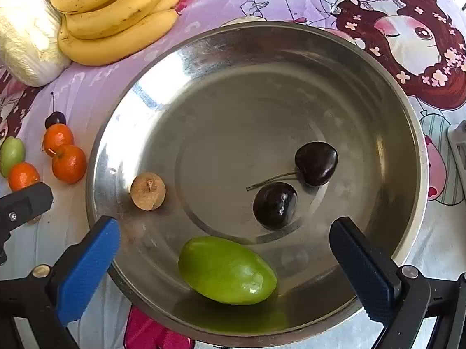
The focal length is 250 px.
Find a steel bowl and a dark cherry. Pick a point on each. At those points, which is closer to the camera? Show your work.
Steel bowl: at (219, 116), depth ≈ 20.5 cm
Dark cherry: at (274, 205), depth ≈ 13.6 cm
Depths: 13.6 < 20.5
Closer to the camera: dark cherry
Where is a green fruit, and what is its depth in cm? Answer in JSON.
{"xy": [219, 268], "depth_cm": 12.2}
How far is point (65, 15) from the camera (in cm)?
26.4
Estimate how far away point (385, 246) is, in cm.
11.1
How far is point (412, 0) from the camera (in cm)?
20.9
